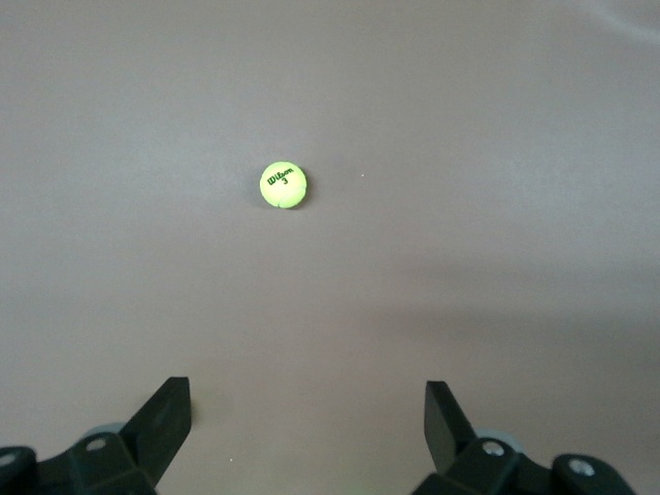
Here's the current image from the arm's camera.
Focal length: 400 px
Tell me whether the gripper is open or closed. The gripper is open, with its two fingers spread wide apart.
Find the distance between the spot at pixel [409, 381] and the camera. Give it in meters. 0.672
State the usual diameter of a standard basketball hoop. A standard basketball hoop is about 46 cm (18 inches) across on the inside.
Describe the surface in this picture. A plain, smooth grey surface.
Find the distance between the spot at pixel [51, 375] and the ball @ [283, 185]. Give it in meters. 0.522
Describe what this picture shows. A yellow-green Wilson tennis ball sits on a plain grey surface, with the two black fingers of a gripper at the bottom of the view.
